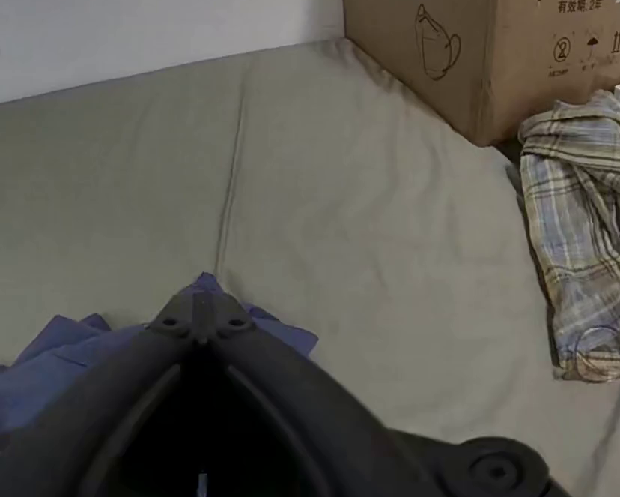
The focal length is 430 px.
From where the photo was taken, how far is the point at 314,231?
508 mm

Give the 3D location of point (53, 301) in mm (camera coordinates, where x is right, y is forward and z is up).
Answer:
(-277, 420, -75)

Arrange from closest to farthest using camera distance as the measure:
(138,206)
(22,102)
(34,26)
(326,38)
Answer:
(138,206)
(34,26)
(22,102)
(326,38)

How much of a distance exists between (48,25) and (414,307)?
98.4cm

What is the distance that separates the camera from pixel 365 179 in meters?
0.574

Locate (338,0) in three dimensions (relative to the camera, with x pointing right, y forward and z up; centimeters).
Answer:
(9.9, 97.3, 62.5)

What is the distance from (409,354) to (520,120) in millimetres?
431

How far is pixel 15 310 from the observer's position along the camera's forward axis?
0.405 m

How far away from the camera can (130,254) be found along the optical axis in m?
0.478

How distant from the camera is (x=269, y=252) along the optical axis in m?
0.484

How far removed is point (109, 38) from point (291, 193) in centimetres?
68.3

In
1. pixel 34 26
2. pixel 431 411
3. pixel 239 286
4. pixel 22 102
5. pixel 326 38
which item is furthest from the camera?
pixel 326 38

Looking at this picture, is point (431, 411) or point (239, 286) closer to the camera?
point (431, 411)

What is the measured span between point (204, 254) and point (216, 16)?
0.712 metres

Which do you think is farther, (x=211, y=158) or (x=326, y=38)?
(x=326, y=38)

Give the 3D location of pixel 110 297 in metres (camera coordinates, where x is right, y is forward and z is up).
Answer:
(-0.210, 0.430, -0.062)

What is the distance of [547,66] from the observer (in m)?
0.562

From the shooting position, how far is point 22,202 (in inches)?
21.54

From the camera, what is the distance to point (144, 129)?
700 millimetres

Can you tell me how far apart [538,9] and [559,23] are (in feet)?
0.186

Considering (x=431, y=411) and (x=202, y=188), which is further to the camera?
(x=202, y=188)

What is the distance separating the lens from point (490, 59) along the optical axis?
1.770 ft

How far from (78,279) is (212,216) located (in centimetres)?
18.4
